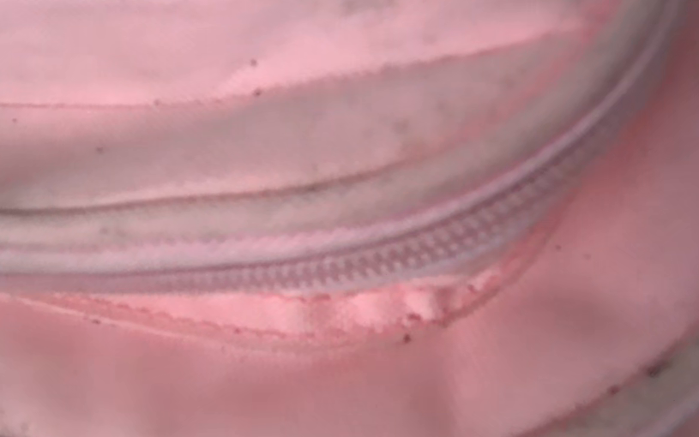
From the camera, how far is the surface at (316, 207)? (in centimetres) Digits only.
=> 7.2
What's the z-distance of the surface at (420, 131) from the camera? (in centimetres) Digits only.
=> 7.1
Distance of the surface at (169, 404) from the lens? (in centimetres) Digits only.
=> 8.2
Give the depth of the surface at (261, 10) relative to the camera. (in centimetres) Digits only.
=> 8.3
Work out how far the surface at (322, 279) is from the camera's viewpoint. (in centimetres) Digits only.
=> 7.5
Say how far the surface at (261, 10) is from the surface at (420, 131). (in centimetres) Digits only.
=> 3.1
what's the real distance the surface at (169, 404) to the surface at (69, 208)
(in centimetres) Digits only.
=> 3.1
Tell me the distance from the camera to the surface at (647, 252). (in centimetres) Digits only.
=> 7.3
